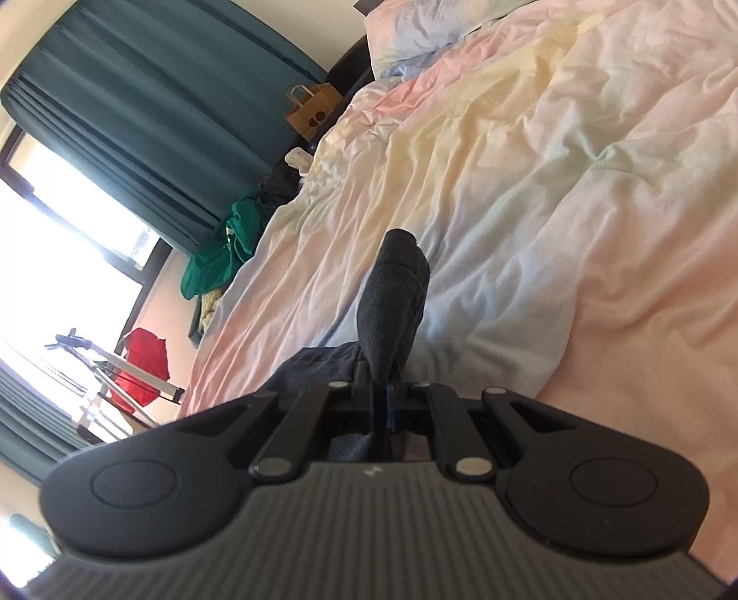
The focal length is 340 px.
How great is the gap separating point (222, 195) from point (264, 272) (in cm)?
126.0

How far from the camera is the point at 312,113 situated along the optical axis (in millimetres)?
1532

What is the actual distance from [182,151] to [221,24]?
0.838m

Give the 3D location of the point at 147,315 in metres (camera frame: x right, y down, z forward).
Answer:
(-1.270, 0.157, 1.610)

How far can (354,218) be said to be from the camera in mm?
461

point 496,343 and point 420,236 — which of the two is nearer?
point 496,343

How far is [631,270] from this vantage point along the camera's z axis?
140 mm

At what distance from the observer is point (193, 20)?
1.323 metres

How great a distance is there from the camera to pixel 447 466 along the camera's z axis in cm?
5.8

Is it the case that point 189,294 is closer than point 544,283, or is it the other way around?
point 544,283

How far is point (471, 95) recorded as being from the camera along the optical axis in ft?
1.298

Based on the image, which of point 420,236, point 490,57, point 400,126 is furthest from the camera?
point 400,126

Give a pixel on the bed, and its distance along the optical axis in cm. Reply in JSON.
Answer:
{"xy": [577, 193], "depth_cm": 19.1}

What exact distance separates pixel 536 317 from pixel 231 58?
6.835 ft

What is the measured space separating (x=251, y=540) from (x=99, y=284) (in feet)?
7.163

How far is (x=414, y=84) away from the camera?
1.925ft

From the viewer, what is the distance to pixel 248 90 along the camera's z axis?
160.3 cm

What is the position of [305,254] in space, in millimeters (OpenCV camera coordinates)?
(-109, -51, 524)
